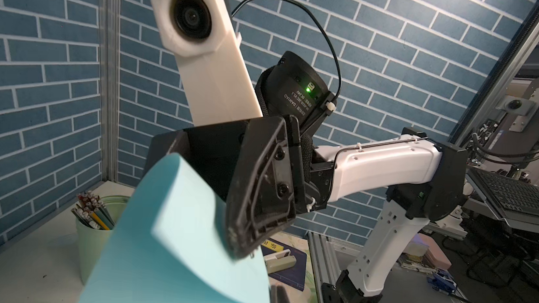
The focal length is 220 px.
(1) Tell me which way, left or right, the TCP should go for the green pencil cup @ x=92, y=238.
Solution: left
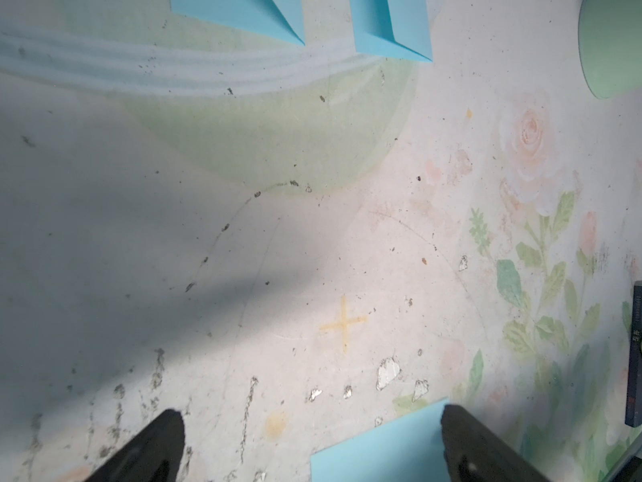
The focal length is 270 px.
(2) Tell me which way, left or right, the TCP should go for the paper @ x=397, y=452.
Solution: right
